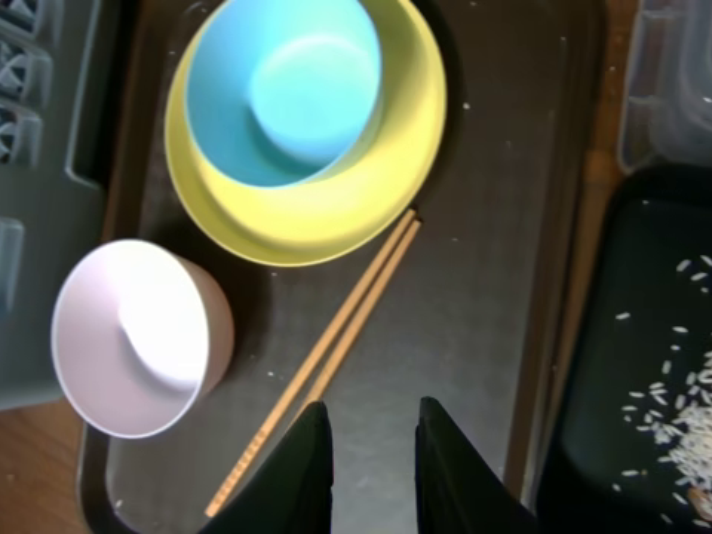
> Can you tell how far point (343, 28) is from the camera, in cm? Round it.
about 29 cm
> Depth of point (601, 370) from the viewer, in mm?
about 251 mm
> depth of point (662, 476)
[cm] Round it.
about 24 cm
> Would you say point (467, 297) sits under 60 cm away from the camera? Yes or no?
yes
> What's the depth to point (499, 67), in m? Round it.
about 0.27 m
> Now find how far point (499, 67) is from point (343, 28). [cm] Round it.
about 10 cm
